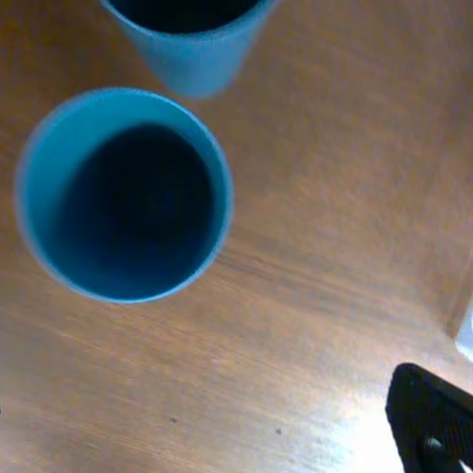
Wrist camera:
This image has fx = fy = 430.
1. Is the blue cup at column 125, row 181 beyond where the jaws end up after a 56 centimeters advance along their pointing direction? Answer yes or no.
No
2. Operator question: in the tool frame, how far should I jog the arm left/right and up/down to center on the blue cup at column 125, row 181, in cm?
Left: 5.6 centimeters; down: 4.0 centimeters
